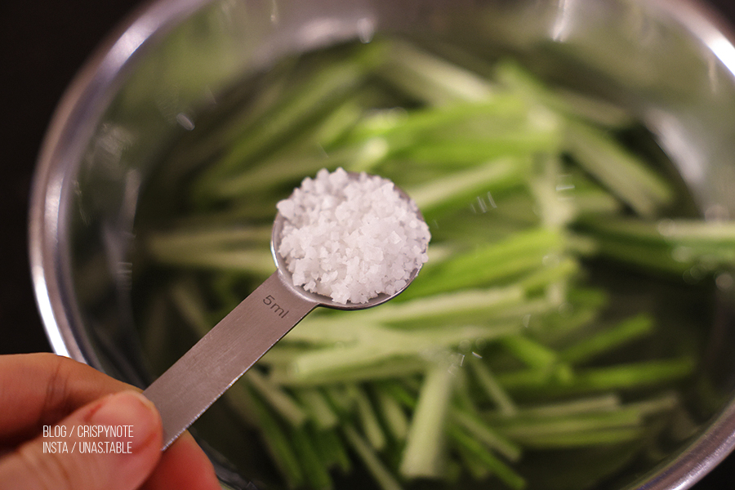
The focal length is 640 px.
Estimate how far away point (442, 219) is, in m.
0.183
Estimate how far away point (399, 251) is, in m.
0.126
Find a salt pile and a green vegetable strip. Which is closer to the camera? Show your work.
Salt pile: pixel (350, 237), depth ≈ 12.3 cm
Green vegetable strip: pixel (602, 377), depth ≈ 16.7 cm
Compare the depths: 12.3 < 16.7
Closer: salt pile
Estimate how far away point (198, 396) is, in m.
0.113
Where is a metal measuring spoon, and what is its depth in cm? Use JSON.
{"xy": [241, 341], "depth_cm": 11.7}
